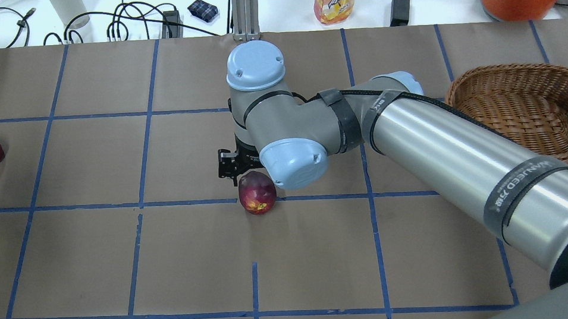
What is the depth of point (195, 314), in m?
0.79
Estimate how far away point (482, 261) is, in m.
0.80
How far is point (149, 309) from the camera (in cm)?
79.8
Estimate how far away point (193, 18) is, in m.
1.22
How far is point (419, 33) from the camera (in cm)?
104.4
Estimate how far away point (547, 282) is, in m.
0.78
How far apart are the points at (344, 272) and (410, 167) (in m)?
0.40
